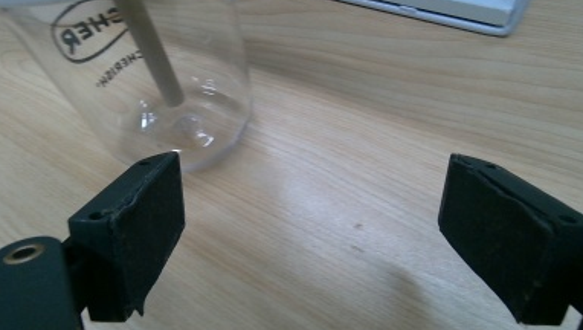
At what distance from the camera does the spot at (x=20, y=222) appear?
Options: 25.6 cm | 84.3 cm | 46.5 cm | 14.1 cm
14.1 cm
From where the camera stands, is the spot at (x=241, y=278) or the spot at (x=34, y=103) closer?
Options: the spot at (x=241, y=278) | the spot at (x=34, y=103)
the spot at (x=241, y=278)
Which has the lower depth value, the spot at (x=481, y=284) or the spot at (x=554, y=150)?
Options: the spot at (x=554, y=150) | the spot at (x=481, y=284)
the spot at (x=481, y=284)
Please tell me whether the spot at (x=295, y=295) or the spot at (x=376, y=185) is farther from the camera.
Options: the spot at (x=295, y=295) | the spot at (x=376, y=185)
the spot at (x=376, y=185)
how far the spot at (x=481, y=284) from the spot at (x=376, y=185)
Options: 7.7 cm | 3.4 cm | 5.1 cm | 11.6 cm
5.1 cm
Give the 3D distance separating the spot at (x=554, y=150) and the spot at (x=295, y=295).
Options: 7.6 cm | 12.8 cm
12.8 cm
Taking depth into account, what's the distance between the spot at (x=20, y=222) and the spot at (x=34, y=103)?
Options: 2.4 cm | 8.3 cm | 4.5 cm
8.3 cm
